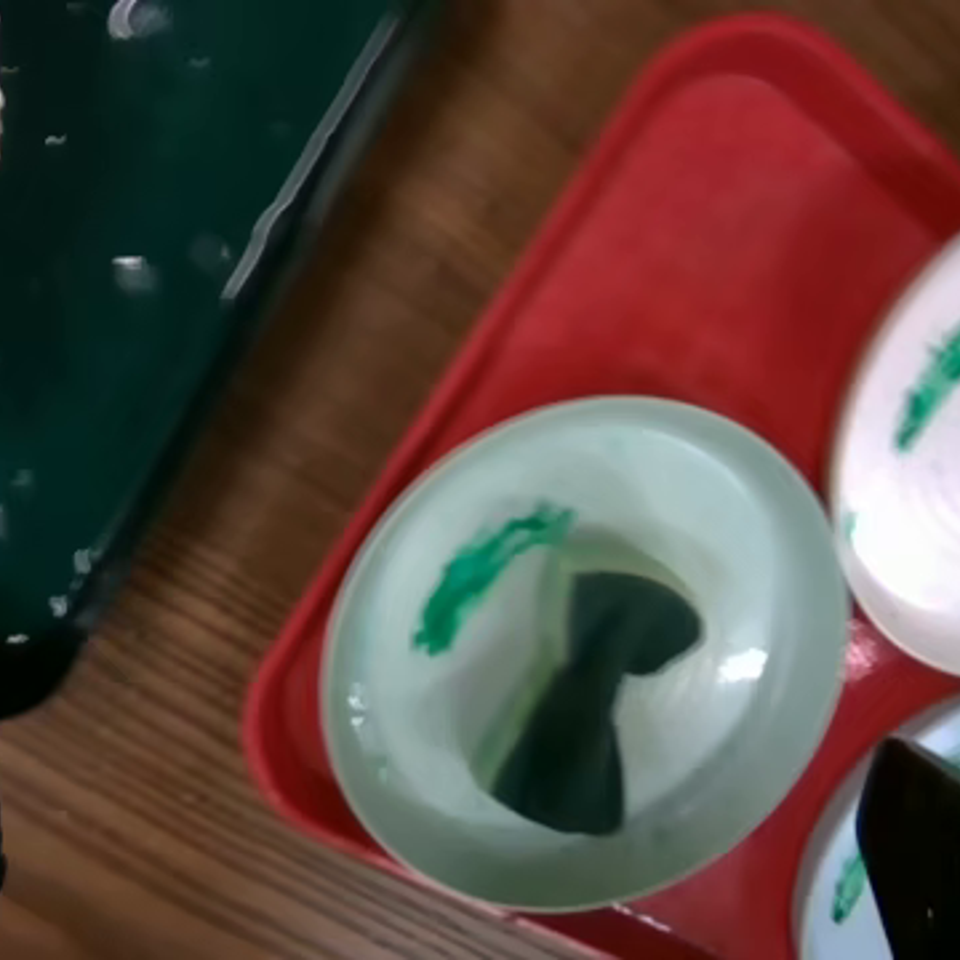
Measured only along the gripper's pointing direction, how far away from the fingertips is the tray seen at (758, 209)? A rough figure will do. ~0.22 m
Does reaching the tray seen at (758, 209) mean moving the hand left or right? Right
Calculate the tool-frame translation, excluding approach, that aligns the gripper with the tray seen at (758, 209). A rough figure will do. Right: 0.11 m, up: 0.03 m
